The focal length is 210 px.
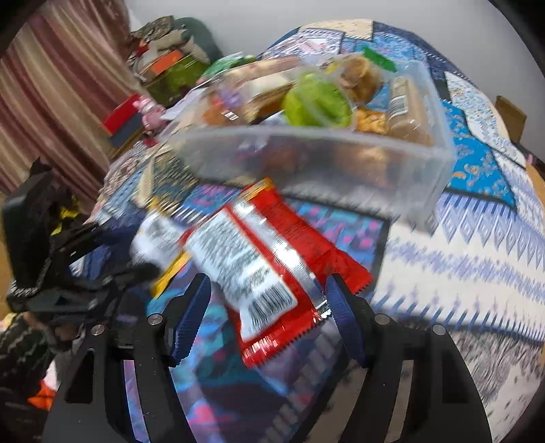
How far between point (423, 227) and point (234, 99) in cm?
17.9

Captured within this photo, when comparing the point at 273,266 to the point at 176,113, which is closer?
the point at 273,266

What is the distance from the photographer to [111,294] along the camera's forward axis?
127 millimetres

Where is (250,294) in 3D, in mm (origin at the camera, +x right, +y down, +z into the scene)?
(-9, 39, 116)

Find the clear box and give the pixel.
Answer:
(340, 156)

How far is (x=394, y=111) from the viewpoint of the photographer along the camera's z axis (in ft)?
0.362

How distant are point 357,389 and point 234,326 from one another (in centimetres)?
8.8

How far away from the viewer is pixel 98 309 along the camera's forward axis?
0.108 metres

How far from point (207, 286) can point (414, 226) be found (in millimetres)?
150

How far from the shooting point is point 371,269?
12.6 cm

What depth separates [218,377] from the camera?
0.112 metres

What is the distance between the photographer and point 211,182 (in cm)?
22.5

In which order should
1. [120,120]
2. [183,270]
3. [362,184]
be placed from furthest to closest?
[120,120]
[183,270]
[362,184]

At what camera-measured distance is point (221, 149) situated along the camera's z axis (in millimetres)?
167

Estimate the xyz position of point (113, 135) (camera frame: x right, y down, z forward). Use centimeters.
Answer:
(-81.4, -48.5, 82.5)

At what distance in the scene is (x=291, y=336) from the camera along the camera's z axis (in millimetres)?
109

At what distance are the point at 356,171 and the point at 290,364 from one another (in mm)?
126

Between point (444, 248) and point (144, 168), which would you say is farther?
point (144, 168)
